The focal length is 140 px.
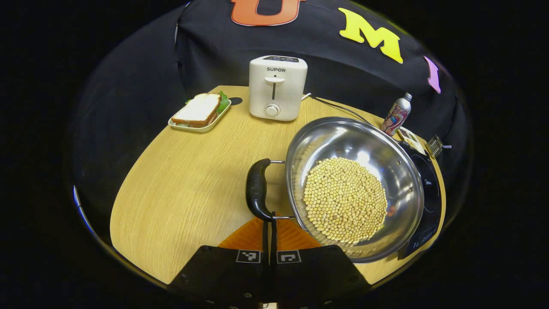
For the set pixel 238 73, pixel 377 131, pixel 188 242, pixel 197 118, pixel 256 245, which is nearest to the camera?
pixel 256 245

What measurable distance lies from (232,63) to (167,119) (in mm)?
403

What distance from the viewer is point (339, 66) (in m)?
0.385

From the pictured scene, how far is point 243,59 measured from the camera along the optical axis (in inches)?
15.74

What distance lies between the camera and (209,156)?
22.6 centimetres

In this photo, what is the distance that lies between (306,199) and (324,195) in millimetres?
29

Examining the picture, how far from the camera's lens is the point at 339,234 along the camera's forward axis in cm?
14.9

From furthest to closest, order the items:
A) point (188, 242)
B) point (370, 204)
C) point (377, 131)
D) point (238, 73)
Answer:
point (238, 73) > point (377, 131) > point (370, 204) > point (188, 242)

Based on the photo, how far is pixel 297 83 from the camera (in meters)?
0.223

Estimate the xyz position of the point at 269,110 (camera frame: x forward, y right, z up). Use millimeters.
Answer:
(270, -10, 111)

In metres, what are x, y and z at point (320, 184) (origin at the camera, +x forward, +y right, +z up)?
(0.202, 0.073, -0.048)

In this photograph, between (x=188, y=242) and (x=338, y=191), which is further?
(x=338, y=191)

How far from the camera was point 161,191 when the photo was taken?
167mm

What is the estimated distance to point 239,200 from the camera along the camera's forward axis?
18.2 centimetres

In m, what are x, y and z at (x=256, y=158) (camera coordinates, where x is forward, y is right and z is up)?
(0.233, -0.029, -0.002)

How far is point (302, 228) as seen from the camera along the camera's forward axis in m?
0.108

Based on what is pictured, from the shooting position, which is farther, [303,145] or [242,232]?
[303,145]

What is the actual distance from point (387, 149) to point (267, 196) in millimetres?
254

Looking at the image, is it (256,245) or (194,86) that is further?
(194,86)

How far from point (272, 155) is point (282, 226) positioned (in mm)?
152

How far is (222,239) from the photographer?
141 mm

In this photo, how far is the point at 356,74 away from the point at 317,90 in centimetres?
20.3

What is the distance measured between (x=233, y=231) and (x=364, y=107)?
70.5 cm
